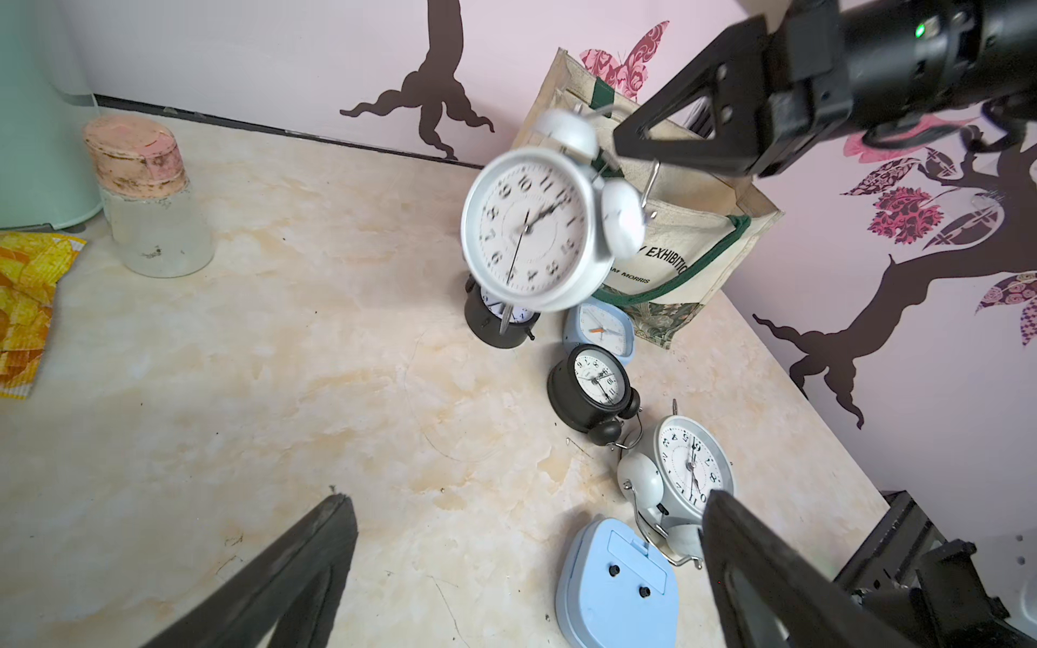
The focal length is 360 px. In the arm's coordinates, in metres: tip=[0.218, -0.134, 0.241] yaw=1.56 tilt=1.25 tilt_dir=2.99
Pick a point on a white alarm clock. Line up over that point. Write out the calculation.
White alarm clock: at (541, 246)
Spot straight below the gripper: (395, 615)
Offset right in the picture ~ 0.034 m
Offset up in the picture ~ 0.178 m
Picture right, in the arm's axes = (cos(yaw), sin(yaw)) = (cos(1.56), sin(1.56)) = (0.011, 1.000)
Picture up, in the arm's axes = (-sin(yaw), cos(yaw)) = (-1.000, 0.011)
Move = offset right * picture right + offset up * picture up = 0.034 * (0.011, 1.000) + 0.178 * (-1.000, 0.011) = (-0.178, 0.036) m
New position = tip + move = (0.218, -0.134) + (-0.178, 0.036) = (0.040, -0.098) m
Distance to move = sqrt((-0.178)**2 + 0.036**2) = 0.182 m
Already lined up (within 0.02 m)? 0.182 >= 0.02, so no
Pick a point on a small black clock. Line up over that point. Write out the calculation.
Small black clock: at (592, 395)
Spot straight below the gripper: (395, 615)
Offset right in the picture ~ 0.166 m
Offset up in the picture ~ 0.182 m
Picture right, in the arm's axes = (cos(yaw), sin(yaw)) = (cos(1.56), sin(1.56)) = (0.011, 1.000)
Picture up, in the arm's axes = (-sin(yaw), cos(yaw)) = (-1.000, 0.011)
Move = offset right * picture right + offset up * picture up = 0.166 * (0.011, 1.000) + 0.182 * (-1.000, 0.011) = (-0.180, 0.168) m
New position = tip + move = (0.218, -0.134) + (-0.180, 0.168) = (0.038, 0.034) m
Distance to move = sqrt((-0.180)**2 + 0.168**2) = 0.246 m
Already lined up (within 0.02 m)? 0.246 >= 0.02, so no
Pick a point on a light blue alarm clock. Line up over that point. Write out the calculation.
Light blue alarm clock: at (599, 325)
Spot straight below the gripper: (395, 615)
Offset right in the picture ~ 0.197 m
Offset up in the picture ~ 0.291 m
Picture right, in the arm's axes = (cos(yaw), sin(yaw)) = (cos(1.56), sin(1.56)) = (0.011, 1.000)
Picture up, in the arm's axes = (-sin(yaw), cos(yaw)) = (-1.000, 0.011)
Move = offset right * picture right + offset up * picture up = 0.197 * (0.011, 1.000) + 0.291 * (-1.000, 0.011) = (-0.289, 0.200) m
New position = tip + move = (0.218, -0.134) + (-0.289, 0.200) = (-0.071, 0.066) m
Distance to move = sqrt((-0.289)**2 + 0.200**2) = 0.351 m
Already lined up (within 0.02 m)? 0.351 >= 0.02, so no
